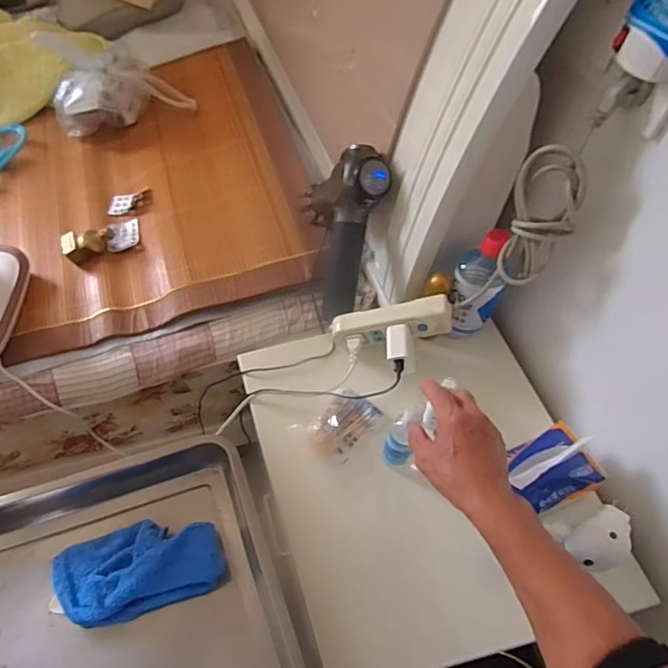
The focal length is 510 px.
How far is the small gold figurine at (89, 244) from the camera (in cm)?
96.6
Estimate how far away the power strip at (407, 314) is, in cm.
74.1
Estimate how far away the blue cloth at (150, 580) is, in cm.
62.1
